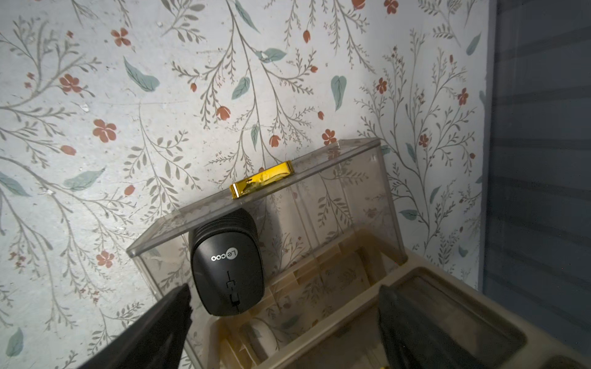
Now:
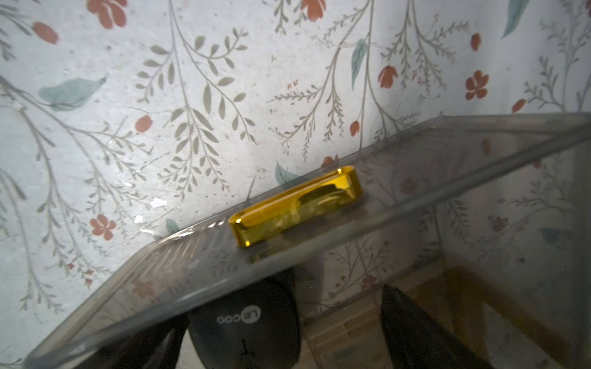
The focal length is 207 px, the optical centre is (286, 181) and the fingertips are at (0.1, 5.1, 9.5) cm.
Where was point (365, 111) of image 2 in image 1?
[266, 161]
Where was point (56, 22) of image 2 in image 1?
[75, 144]
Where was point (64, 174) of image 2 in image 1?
[79, 229]
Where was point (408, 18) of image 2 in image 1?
[278, 110]
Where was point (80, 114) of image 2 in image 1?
[89, 191]
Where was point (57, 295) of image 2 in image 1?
[72, 314]
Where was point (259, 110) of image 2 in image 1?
[201, 170]
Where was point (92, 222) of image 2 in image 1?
[98, 257]
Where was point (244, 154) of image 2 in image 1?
[194, 197]
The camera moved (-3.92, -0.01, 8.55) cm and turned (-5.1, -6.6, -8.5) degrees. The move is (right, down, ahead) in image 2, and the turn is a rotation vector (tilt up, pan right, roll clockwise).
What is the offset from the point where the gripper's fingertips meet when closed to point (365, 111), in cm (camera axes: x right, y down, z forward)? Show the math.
Same point in image 1: (266, 161)
Lens distortion: small
With the camera's turn undone = (266, 161) rotated by (5.1, 6.6, 8.5) degrees = (294, 141)
Parallax in x = 294 - 365 = -71 px
Pixels from centre = 294 - 286 = 8 px
Depth = (focal length * move right - pixels from centre * move ahead) / parallax = (207 * (-3.92) - 8 * 8.55) / (-71) = (-811.44 - 68.4) / (-71) = -879.84 / (-71) = 12.4 cm
Right of the camera: about 4.7 cm
Down from the camera: about -3.9 cm
Offset = (right, down, depth) - fingertips = (4.7, -3.9, 12.4) - (0.1, 5.1, 9.5) = (4.6, -9.0, 2.9) cm
If I closed now, would that point be between the fingertips? no
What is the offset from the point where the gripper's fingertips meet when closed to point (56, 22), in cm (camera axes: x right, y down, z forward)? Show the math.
Same point in image 1: (75, 144)
Lens distortion: small
With the camera's turn undone = (75, 144) rotated by (5.1, 6.6, 8.5) degrees = (122, 102)
Parallax in y = 102 - 22 = 80 px
Pixels from centre = 102 - 181 = -79 px
Depth = (focal length * move down - pixels from centre * move ahead) / parallax = (207 * (-0.01) - (-79) * 8.55) / 80 = (-2.07 - (-675.45)) / 80 = 673.38 / 80 = 8.4 cm
Right of the camera: about -9.4 cm
Down from the camera: about -6.0 cm
Offset = (right, down, depth) - fingertips = (-9.4, -6.0, 8.4) - (0.1, 5.1, 9.5) = (-9.5, -11.1, -1.1) cm
If I closed now, would that point be between the fingertips? no
